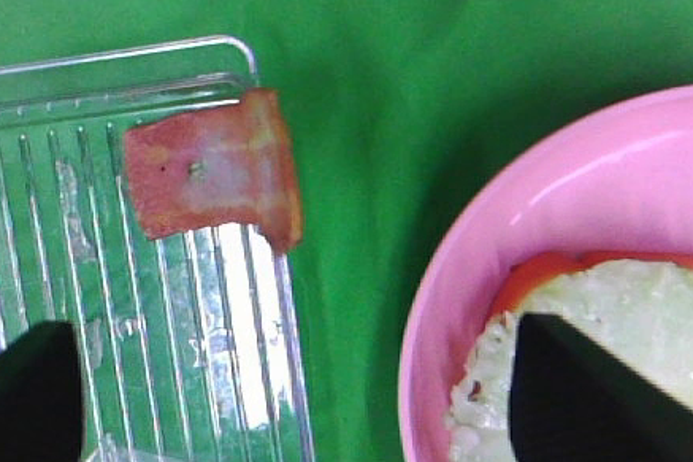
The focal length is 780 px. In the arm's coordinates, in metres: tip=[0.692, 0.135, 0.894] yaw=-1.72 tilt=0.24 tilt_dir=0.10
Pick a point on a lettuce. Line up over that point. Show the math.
Lettuce: pixel (654, 362)
Going straight down, the gripper lands at: (312, 197)
Error right in the picture ≈ 0.111 m
Error up in the picture ≈ -0.045 m
Picture right, in the arm's axes = (cos(yaw), sin(yaw)) = (cos(-1.72), sin(-1.72)) = (-0.149, -0.989)
Picture up, in the arm's axes = (-sin(yaw), cos(yaw)) = (0.989, -0.149)
Move = error right × picture right + error up × picture up = 0.111 × (-0.149, -0.989) + (-0.045) × (0.989, -0.149) = (-0.061, -0.103) m
Goal = tip + move = (0.692, 0.135) + (-0.061, -0.103) = (0.631, 0.032) m
Length of the move = √((-0.061)² + (-0.103)²) = 0.120 m
Already lined up (within 0.02 m)? 0.120 ≥ 0.02, so no
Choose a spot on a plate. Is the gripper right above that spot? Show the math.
Plate: pixel (614, 178)
Going straight down, the gripper lands at: (312, 197)
Error right in the picture ≈ 0.102 m
Error up in the picture ≈ 0.011 m
Picture right, in the arm's axes = (cos(yaw), sin(yaw)) = (cos(-1.72), sin(-1.72)) = (-0.149, -0.989)
Picture up, in the arm's axes = (-sin(yaw), cos(yaw)) = (0.989, -0.149)
Move = error right × picture right + error up × picture up = 0.102 × (-0.149, -0.989) + 0.011 × (0.989, -0.149) = (-0.004, -0.103) m
Goal = tip + move = (0.692, 0.135) + (-0.004, -0.103) = (0.688, 0.032) m
Length of the move = √((-0.004)² + (-0.103)²) = 0.103 m
Lined up (within 0.02 m)? 0.103 ≥ 0.02, so no
